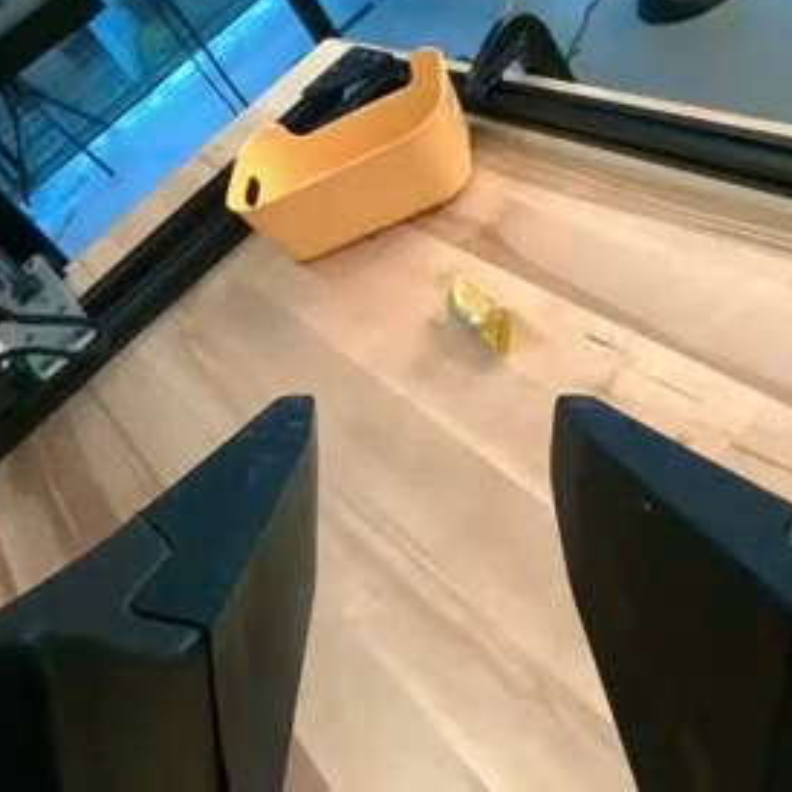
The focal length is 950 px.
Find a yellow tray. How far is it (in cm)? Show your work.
Position in the image: (336, 183)
Opposite edges: (247, 216), (460, 112)
Span in the image = √((460 - 247)² + (216 - 112)²) = 237 px
Actual span ≈ 14.4 cm
Depth = focal length × actual span / span in the image = 950 × 14.4 / 237 = 57.7 cm
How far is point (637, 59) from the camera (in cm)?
219.3
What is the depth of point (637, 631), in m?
0.08
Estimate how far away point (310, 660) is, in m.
0.39
